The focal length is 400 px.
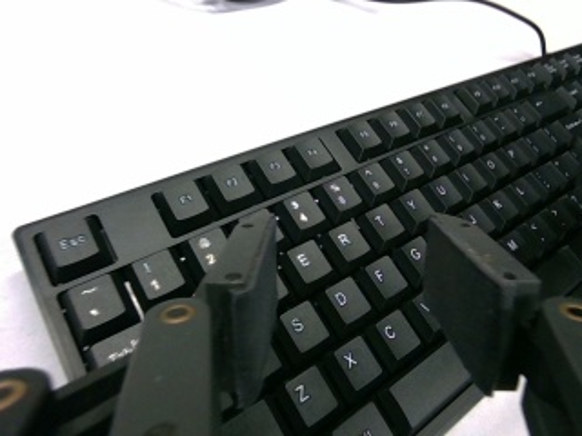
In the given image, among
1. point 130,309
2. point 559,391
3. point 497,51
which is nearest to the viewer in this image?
point 559,391

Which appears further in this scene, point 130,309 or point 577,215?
point 577,215

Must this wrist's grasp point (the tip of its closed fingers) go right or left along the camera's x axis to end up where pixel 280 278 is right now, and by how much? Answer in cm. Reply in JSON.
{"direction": "left", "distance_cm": 2.1}

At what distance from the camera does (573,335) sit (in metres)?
0.057

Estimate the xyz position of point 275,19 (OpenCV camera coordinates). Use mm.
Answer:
(-9, -125, 247)

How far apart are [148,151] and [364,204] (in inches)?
3.86

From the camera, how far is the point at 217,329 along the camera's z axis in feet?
0.238

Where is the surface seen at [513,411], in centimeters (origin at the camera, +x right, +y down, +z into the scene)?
(9.0, 7.8, 15.2)

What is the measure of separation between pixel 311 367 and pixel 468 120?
0.515 ft

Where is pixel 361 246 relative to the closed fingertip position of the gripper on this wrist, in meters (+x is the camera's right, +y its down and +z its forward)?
(0.009, 0.003, 0.039)

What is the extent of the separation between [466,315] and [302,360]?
6.4cm

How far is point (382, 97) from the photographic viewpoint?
0.232m

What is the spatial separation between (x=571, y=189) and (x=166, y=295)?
202 millimetres

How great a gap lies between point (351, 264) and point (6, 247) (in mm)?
124

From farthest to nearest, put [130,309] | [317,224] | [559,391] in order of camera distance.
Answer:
[317,224]
[130,309]
[559,391]

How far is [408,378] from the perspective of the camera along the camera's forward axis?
0.432 feet

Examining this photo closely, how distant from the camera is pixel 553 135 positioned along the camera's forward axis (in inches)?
8.37

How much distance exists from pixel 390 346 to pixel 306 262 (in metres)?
0.041

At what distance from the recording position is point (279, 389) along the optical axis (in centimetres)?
12.3

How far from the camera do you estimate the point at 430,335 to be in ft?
0.464

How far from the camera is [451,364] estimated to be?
0.453ft

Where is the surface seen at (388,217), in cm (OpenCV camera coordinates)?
(4.0, 0.0, 16.1)

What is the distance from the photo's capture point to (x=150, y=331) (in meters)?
0.066

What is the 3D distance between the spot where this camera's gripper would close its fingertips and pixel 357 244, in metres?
0.040

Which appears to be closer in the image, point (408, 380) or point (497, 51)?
point (408, 380)

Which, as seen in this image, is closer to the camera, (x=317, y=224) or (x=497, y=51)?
(x=317, y=224)

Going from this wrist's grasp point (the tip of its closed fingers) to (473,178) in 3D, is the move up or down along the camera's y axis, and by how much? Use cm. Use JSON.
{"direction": "up", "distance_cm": 2.6}
